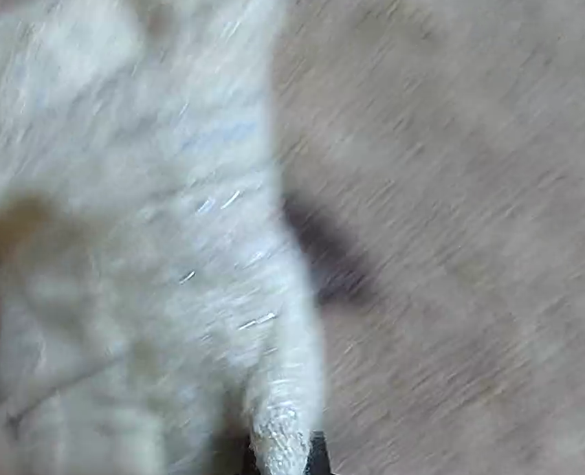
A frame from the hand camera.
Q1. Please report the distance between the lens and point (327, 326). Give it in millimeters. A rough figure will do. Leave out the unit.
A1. 101

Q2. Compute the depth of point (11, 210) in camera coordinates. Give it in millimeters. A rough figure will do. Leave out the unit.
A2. 124

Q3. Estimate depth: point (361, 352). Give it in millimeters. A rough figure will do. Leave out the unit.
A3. 98

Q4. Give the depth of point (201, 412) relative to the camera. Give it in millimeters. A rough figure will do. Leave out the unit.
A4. 100

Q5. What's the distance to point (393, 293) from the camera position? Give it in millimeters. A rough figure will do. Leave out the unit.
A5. 98

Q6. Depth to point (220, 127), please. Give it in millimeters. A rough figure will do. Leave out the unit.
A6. 114

